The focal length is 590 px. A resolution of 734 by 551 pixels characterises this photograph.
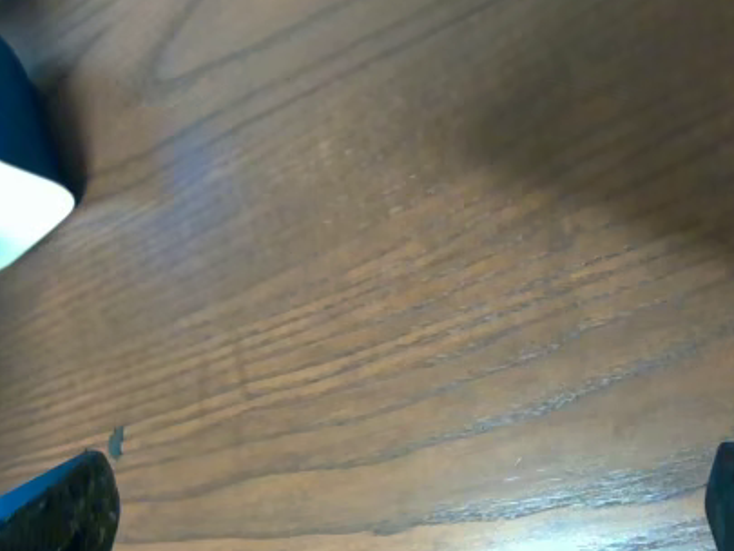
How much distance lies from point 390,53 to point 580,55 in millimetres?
73

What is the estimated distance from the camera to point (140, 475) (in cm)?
27.8

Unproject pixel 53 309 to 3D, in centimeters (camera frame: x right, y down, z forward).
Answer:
(-16.3, 1.8, 31.5)

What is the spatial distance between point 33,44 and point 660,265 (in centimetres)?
34.4

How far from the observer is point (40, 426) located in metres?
0.314

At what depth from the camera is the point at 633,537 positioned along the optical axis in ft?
0.583

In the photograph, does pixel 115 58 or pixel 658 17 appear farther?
pixel 115 58

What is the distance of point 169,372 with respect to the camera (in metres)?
0.274

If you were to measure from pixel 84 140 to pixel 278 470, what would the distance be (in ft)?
0.653

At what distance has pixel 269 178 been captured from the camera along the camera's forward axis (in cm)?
25.5

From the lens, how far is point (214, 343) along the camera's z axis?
0.862 feet

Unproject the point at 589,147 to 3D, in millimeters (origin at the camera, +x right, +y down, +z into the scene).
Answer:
(75, -43, 193)

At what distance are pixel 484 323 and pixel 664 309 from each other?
58 mm

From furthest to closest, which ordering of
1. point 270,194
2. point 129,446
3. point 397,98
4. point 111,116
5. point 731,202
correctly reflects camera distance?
1. point 111,116
2. point 129,446
3. point 270,194
4. point 397,98
5. point 731,202

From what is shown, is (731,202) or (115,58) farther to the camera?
(115,58)

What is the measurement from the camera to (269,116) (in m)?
0.257

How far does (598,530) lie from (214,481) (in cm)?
15.9

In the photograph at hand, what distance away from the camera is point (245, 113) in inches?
10.37

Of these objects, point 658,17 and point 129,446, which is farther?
point 129,446

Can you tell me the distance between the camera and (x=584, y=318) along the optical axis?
190mm

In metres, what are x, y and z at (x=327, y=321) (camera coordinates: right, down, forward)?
(-0.015, 0.018, 0.236)

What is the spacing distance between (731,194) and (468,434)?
0.376ft

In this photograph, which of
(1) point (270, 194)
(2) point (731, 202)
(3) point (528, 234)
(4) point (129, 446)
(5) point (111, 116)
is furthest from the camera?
(5) point (111, 116)
